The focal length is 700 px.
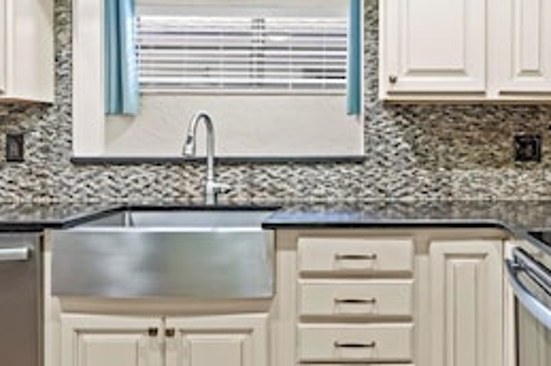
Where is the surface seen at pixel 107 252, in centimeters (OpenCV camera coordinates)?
(-56, 24, 259)

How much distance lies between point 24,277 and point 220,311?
0.69 meters

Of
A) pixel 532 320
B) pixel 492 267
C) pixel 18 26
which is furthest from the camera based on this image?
pixel 18 26

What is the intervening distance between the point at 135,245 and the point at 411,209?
1062 millimetres

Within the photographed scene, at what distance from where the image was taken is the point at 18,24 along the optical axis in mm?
3002

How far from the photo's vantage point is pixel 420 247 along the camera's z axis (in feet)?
8.11

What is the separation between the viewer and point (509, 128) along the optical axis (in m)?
3.00

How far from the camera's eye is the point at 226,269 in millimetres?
2528

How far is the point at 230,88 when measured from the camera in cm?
347

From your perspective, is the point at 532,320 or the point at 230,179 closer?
the point at 532,320

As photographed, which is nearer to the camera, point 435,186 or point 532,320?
point 532,320

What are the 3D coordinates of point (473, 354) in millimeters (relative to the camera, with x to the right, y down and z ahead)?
(713, 617, 2462)

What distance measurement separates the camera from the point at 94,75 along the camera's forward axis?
3.35 metres

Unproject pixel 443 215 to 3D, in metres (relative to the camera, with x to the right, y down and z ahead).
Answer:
(0.63, 0.12, 2.56)

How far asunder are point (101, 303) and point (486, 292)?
1.36 m

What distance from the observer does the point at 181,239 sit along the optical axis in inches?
99.8

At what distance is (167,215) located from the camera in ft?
10.4

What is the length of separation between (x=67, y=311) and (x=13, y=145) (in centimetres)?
98

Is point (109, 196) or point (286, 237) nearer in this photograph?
point (286, 237)

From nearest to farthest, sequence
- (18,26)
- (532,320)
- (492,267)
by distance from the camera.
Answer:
(532,320), (492,267), (18,26)

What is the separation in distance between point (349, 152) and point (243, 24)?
81 cm

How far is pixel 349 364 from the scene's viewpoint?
2529mm

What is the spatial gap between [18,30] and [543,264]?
7.47 feet
